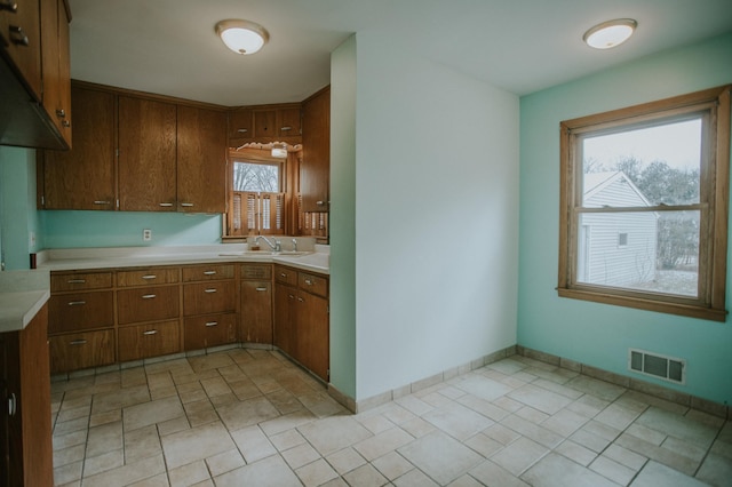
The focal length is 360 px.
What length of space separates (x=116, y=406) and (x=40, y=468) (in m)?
1.29

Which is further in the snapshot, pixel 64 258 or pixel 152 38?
pixel 64 258

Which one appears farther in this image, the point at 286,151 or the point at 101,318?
the point at 286,151

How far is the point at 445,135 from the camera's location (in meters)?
3.01

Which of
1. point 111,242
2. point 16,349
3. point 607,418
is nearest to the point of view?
point 16,349

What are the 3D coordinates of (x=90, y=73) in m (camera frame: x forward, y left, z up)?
(3.11, 2.36, 1.46)

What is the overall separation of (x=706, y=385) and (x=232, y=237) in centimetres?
450

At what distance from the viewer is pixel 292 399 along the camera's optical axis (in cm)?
268

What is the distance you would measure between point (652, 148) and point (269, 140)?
11.4ft

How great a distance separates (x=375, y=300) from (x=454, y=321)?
93 cm

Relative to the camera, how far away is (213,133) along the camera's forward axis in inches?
154

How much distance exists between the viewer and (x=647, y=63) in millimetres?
2777

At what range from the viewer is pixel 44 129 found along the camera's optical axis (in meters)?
1.80

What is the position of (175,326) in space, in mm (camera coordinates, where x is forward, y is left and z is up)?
(3461, 1822, -794)

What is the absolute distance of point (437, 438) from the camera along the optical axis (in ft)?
7.26

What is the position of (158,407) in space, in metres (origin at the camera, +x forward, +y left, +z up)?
(2.56, 1.47, -1.16)

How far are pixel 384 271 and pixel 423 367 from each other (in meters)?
0.90

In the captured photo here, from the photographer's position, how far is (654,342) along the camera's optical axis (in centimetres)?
280

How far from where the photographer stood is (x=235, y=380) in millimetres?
3018

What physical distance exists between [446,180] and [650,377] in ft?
7.25

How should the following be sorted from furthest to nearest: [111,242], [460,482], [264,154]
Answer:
[264,154] > [111,242] > [460,482]

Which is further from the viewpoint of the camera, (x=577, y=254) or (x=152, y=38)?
(x=577, y=254)

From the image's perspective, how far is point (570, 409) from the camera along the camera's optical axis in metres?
2.57
